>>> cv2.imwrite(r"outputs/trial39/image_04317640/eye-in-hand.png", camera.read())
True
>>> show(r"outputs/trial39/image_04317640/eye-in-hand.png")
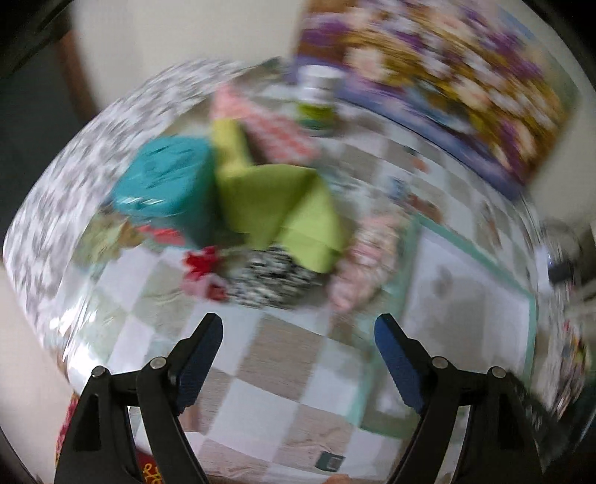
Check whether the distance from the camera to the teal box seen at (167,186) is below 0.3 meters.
Yes.
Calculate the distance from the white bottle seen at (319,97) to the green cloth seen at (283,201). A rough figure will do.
About 0.18 meters.
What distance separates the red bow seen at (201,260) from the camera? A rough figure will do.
About 0.20 meters.
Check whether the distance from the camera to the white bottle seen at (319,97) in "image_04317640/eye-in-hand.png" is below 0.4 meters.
Yes.
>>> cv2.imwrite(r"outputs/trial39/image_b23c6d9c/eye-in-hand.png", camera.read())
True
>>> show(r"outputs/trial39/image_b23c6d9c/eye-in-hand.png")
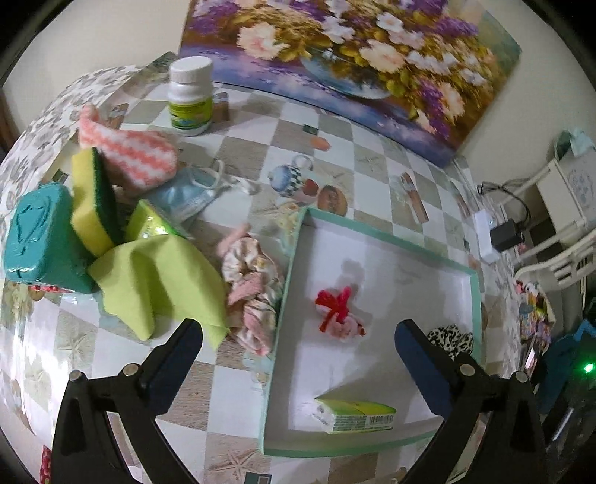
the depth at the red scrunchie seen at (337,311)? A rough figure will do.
About 0.21 meters.
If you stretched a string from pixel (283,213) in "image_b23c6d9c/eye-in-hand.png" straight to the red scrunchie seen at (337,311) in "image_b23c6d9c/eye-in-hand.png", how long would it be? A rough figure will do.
About 0.12 meters.
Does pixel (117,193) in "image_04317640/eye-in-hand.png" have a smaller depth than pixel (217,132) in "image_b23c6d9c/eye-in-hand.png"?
Yes.
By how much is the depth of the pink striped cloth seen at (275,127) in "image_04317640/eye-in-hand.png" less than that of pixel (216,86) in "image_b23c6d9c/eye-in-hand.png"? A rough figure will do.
0.09 meters.
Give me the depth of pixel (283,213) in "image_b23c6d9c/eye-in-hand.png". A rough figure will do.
About 0.25 meters.
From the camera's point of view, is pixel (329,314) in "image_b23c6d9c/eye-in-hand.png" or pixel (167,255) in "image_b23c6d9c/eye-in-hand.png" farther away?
Pixel (329,314) in "image_b23c6d9c/eye-in-hand.png".
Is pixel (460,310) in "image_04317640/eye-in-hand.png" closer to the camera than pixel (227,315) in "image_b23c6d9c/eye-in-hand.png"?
No.
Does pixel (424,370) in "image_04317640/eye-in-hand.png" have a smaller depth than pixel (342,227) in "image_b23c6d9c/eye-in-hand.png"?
Yes.
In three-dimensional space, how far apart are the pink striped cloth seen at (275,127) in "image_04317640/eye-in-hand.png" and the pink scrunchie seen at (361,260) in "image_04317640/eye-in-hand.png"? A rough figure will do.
About 0.16 meters.
